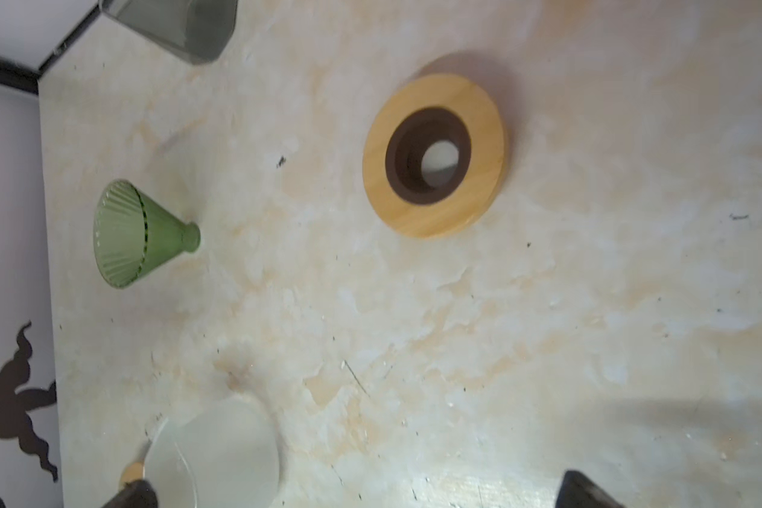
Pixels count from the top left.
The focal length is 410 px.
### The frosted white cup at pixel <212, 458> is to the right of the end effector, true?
no

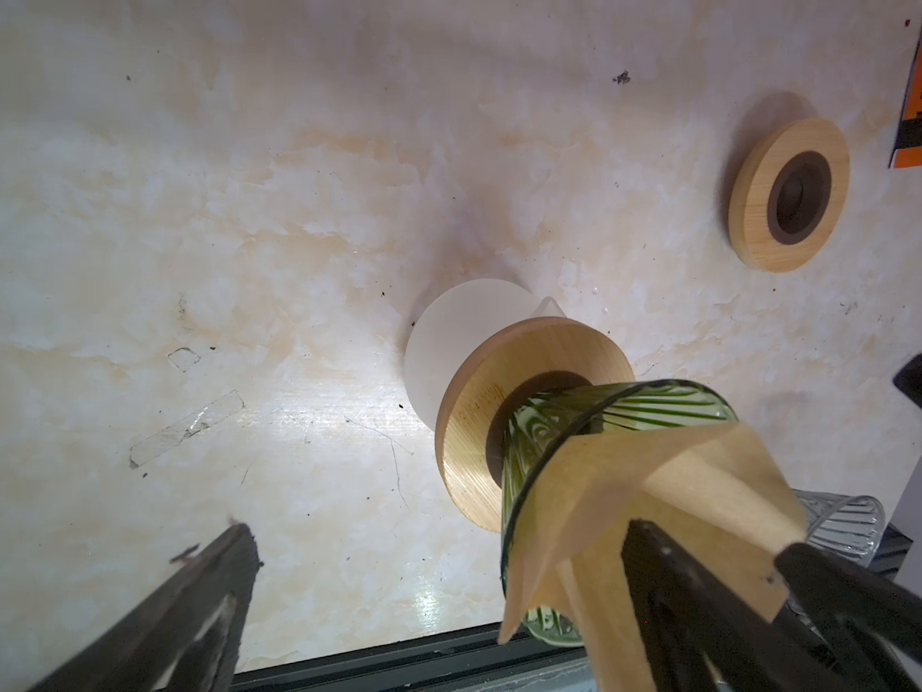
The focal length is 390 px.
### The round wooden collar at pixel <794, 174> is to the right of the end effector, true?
yes

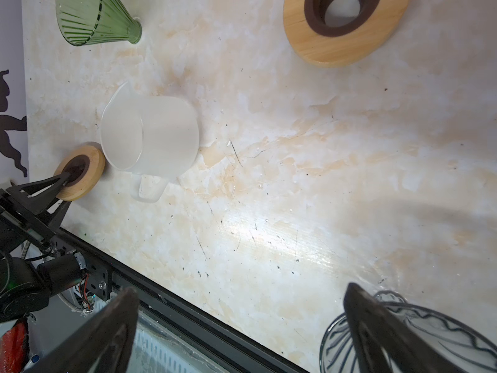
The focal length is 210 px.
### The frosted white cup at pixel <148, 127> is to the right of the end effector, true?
no

